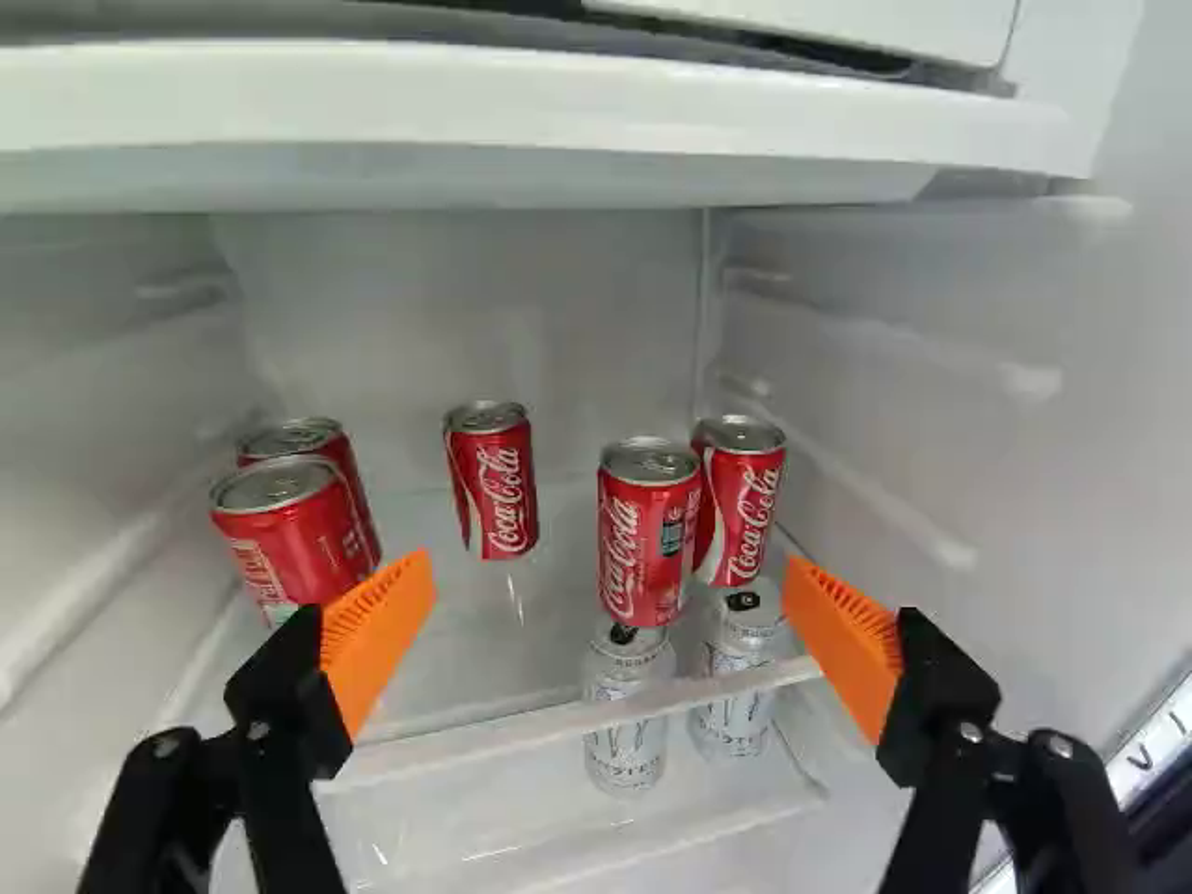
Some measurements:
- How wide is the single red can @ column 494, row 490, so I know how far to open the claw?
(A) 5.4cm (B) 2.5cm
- (A) 5.4cm
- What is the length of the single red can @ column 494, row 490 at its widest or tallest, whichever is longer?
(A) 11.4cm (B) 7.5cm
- (A) 11.4cm
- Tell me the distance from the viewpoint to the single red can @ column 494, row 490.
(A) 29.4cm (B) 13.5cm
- (A) 29.4cm
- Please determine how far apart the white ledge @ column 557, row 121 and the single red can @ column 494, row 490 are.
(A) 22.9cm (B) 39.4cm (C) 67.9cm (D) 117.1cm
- (A) 22.9cm
